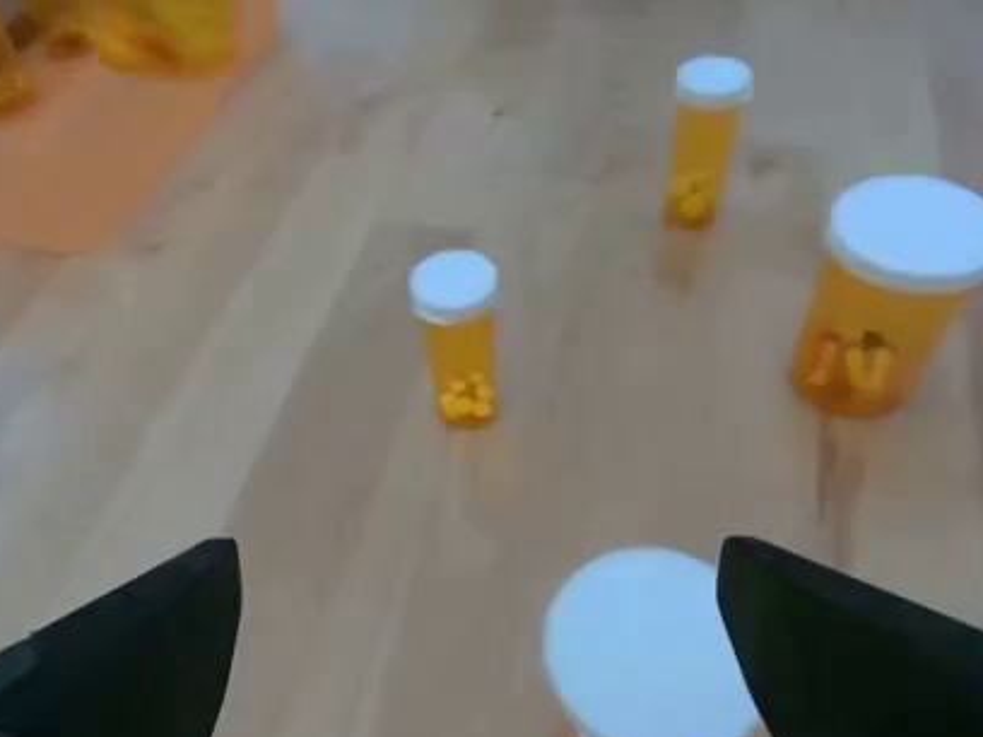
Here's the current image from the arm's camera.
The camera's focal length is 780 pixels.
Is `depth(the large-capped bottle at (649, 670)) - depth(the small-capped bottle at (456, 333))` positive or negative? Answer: negative
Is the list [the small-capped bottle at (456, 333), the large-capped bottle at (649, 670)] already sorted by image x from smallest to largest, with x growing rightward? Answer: yes
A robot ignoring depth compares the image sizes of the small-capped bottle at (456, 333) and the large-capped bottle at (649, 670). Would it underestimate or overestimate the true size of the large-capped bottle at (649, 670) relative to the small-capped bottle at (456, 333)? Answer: overestimate
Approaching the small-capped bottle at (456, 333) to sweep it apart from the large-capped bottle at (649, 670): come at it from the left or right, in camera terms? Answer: right
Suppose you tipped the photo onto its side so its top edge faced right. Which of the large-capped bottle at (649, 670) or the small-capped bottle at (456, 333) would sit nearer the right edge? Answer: the small-capped bottle
